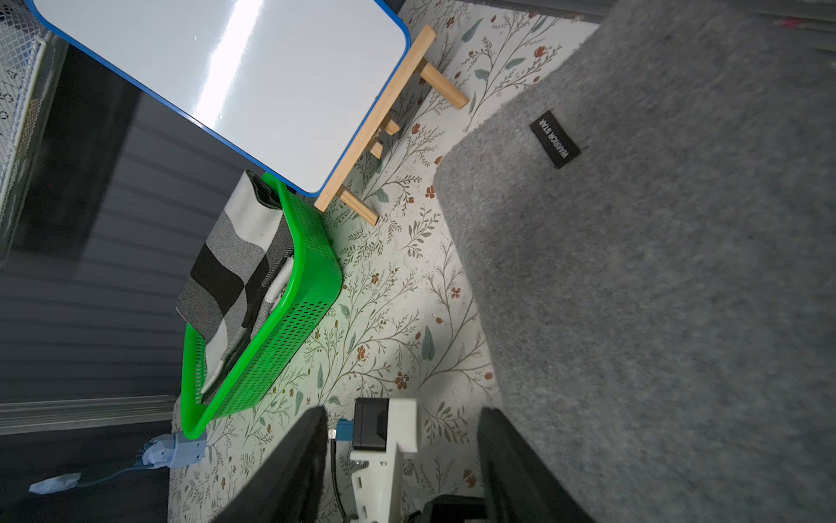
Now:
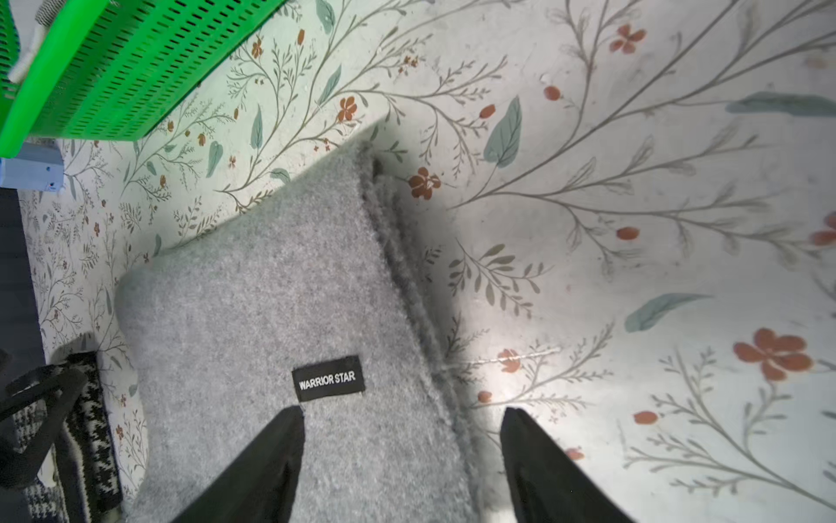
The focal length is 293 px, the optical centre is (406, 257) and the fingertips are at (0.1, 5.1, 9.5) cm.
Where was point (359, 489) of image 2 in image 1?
out of view
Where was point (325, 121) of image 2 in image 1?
[352, 362]
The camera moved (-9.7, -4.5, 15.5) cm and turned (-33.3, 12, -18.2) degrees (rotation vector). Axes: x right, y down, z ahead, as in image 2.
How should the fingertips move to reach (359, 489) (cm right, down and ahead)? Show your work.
Same point in image 1: out of view, so can't triangulate
Depth by eye ≈ 16.1 cm
Right of the camera ≈ -2.6 cm
Down from the camera ≈ 11.9 cm
Offset = (right, down, depth) - fingertips = (-2.6, 11.9, 16.1) - (0.1, 5.1, 9.5) = (-2.7, 6.8, 6.6) cm
Would the fingertips close on that exact spot? no
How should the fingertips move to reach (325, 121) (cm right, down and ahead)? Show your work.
Same point in image 1: (352, 362)
Lens distortion: small
Without the rotation = (352, 362) rotated by (33.3, -12, 18.2) degrees = (281, 155)
Disparity in x = 281 - 325 = -44 px
Pixels from centre = 281 - 406 = -125 px
Depth = (focal length · move right - pixels from centre · move ahead) / disparity = (293 · (-9.7) - (-125) · 15.5) / (-44) = (-2842.1 - (-1937.5)) / (-44) = -904.6 / (-44) = 20.6 cm
Right of the camera ≈ -5.7 cm
Down from the camera ≈ -8.8 cm
Offset = (right, down, depth) - fingertips = (-5.7, -8.8, 20.6) - (0.1, 5.1, 9.5) = (-5.8, -13.9, 11.1) cm
Would the fingertips close on that exact spot? no
